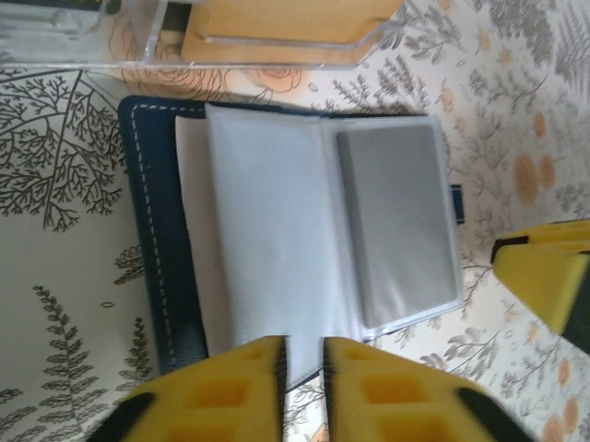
Query: How much distance separates the camera from the surface at x=330, y=204?
A. 0.264 meters
B. 0.143 meters
C. 0.488 meters
D. 0.901 meters
Result: B. 0.143 meters
Query: What is the distance between the camera and the surface at x=61, y=295?
A. 0.046 meters
B. 0.100 meters
Result: B. 0.100 meters
Query: What is the Euclidean distance between the surface at x=568, y=32 and the surface at x=330, y=204?
A. 0.833 meters
B. 0.350 meters
C. 0.540 meters
Result: B. 0.350 meters
Query: Of the surface at x=36, y=400 and the surface at x=530, y=378, which lies nearer to the camera?
A. the surface at x=36, y=400
B. the surface at x=530, y=378
Result: A. the surface at x=36, y=400
Query: Estimate, in the real 3D scene, the distance from the surface at x=97, y=46 to the surface at x=530, y=378.
A. 0.207 meters
B. 0.087 meters
C. 0.320 meters
D. 0.134 meters
Result: C. 0.320 meters
Query: How far apart are the surface at x=28, y=132 and the surface at x=36, y=400 in real space, point to point?
A. 0.073 meters
B. 0.046 meters
C. 0.029 meters
D. 0.114 meters
Result: A. 0.073 meters
Query: how about the surface at x=97, y=46, is it farther than 0.054 meters from the camera
A. No
B. Yes
Result: B. Yes
Query: Which is closer: the surface at x=568, y=32, the surface at x=28, y=132?
A. the surface at x=568, y=32
B. the surface at x=28, y=132
Result: B. the surface at x=28, y=132
